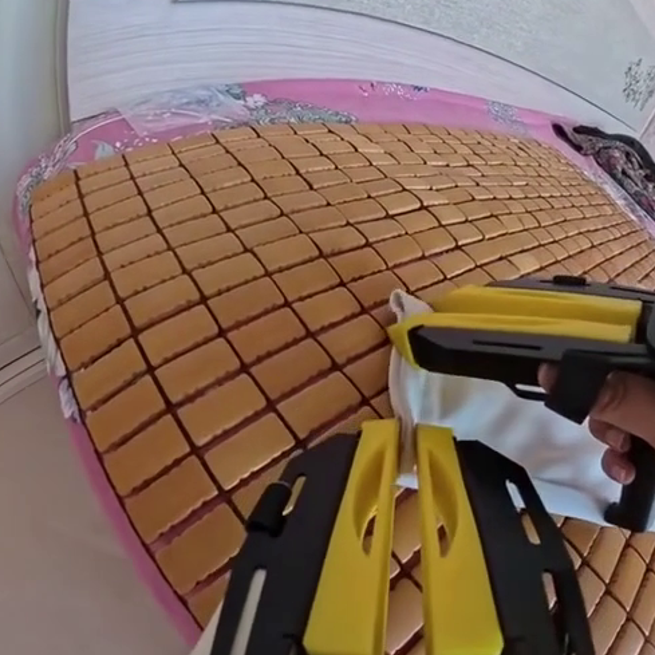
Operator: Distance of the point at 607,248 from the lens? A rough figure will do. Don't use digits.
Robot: forty-eight centimetres
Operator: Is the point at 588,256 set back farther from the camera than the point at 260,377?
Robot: yes
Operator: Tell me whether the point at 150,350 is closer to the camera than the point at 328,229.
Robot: yes
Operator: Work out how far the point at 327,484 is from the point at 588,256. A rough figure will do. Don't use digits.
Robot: fifty-two centimetres
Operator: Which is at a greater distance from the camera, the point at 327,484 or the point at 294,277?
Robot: the point at 294,277
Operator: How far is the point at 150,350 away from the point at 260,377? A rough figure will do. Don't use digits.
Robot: seven centimetres
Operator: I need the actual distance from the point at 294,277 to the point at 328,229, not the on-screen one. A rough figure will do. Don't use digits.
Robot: seven centimetres
